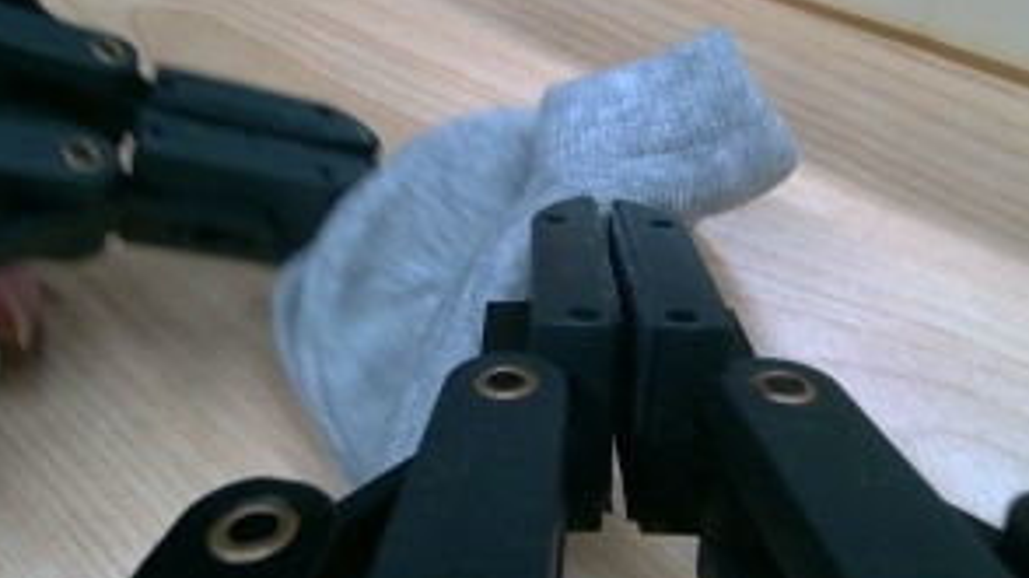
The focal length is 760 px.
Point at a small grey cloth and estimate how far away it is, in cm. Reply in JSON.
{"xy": [659, 134], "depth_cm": 9.6}
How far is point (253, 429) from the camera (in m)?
0.140
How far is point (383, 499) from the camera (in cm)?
6.2
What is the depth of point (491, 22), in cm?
19.4
